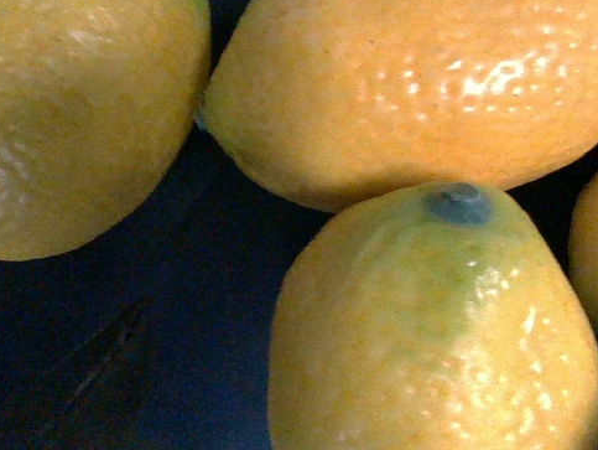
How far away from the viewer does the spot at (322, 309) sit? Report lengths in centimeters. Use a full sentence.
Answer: From the lens, the spot at (322, 309) is about 6.9 centimeters away.
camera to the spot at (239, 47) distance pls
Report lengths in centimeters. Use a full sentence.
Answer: The range from the camera to the spot at (239, 47) is 8.3 centimeters.
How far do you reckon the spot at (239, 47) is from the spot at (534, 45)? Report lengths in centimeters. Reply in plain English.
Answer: Straight-line distance, the spot at (239, 47) to the spot at (534, 45): 4.7 centimeters.
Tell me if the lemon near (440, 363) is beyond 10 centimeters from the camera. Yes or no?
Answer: No.
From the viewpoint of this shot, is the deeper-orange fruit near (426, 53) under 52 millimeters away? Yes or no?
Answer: No.
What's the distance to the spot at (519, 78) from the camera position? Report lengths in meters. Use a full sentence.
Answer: Measured from the camera, the spot at (519, 78) is 0.072 meters away.
